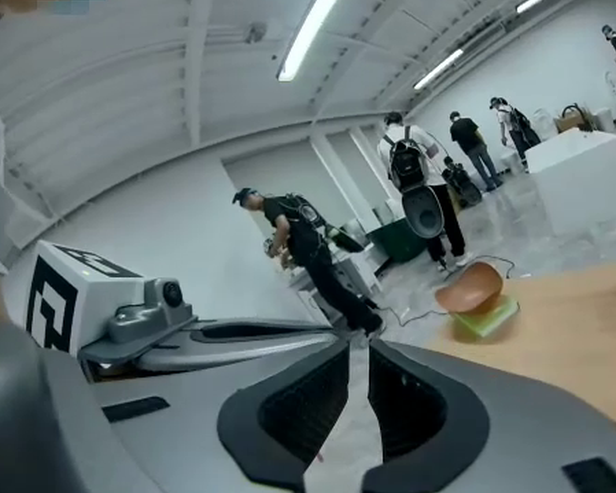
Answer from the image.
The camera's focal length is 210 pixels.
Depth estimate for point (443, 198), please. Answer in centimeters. The depth is 158.1 cm.
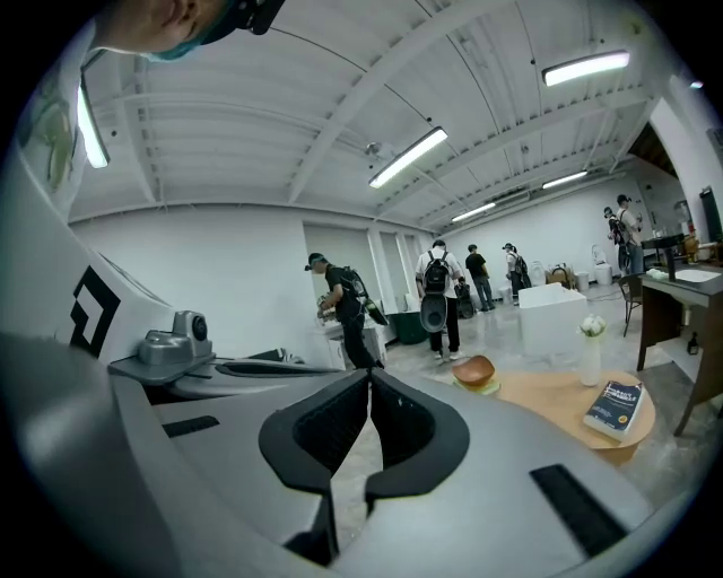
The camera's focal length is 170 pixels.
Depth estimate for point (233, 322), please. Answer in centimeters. The depth is 174.5 cm.
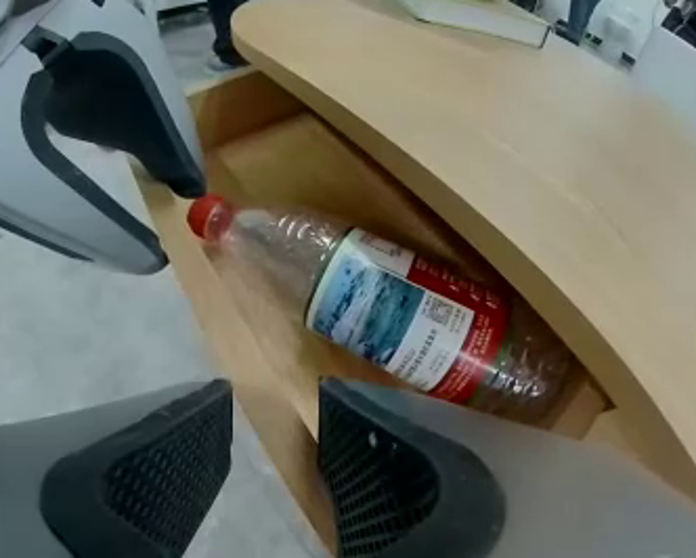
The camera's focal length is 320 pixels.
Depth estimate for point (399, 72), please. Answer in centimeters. The depth is 18.5 cm.
